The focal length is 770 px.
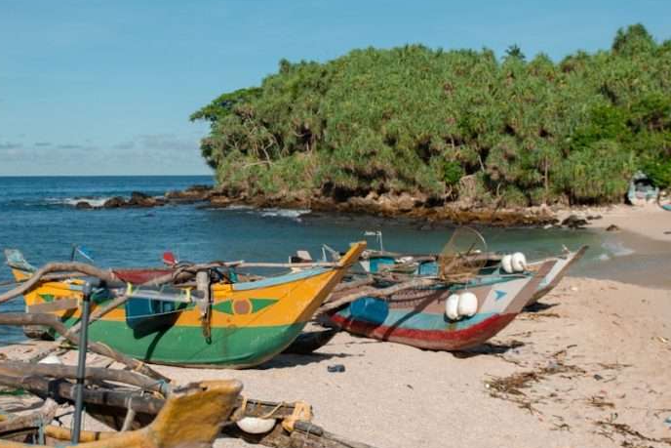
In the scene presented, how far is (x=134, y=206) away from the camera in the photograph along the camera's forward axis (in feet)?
207

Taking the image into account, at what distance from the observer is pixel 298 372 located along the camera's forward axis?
1180 cm

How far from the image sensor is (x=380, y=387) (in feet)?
36.9

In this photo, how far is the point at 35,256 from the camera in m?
31.8

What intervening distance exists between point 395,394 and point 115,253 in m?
23.9

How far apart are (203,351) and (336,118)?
41.4 meters

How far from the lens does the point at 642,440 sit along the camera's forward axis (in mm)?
9621

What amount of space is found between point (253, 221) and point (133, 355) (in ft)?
111

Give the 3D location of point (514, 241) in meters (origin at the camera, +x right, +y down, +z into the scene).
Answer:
(7.69, 0.74, 33.99)

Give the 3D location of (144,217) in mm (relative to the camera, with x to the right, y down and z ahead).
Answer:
(-13135, -463, 52112)

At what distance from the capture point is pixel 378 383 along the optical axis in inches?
454

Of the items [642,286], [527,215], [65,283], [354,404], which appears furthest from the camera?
[527,215]

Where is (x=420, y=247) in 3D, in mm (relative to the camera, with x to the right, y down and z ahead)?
(3540, 970, 32595)

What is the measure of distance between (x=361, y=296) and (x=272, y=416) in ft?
20.6

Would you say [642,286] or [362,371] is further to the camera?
[642,286]

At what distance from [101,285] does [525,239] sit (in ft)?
102

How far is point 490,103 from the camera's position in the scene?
47.8 m

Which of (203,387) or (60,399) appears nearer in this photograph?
(203,387)

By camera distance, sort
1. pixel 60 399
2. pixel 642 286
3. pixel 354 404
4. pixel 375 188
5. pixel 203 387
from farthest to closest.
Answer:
1. pixel 375 188
2. pixel 642 286
3. pixel 354 404
4. pixel 60 399
5. pixel 203 387

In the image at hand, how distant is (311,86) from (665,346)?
49.9 metres

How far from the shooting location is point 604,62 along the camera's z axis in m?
61.4

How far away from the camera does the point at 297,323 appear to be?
11125 millimetres

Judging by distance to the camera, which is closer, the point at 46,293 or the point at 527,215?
the point at 46,293
